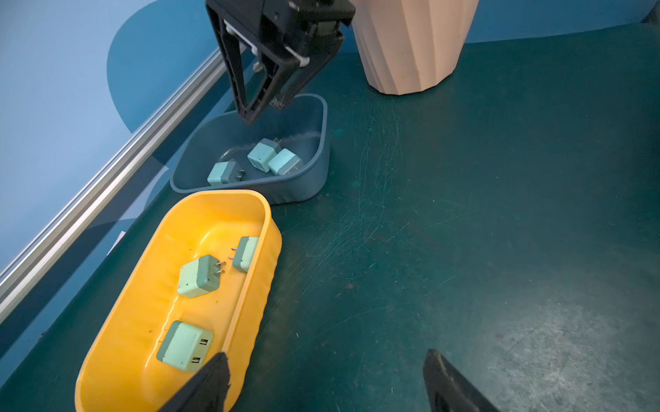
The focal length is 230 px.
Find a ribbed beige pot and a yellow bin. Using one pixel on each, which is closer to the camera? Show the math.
Ribbed beige pot: at (411, 35), depth ≈ 30.3 cm
Yellow bin: at (124, 381), depth ≈ 24.0 cm
Comparison: 24.0 < 30.3
Answer: yellow bin
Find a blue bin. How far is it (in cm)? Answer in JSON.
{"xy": [225, 139], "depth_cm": 42.2}
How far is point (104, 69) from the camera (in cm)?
36.7
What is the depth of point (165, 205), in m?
0.405
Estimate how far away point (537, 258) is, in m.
0.221
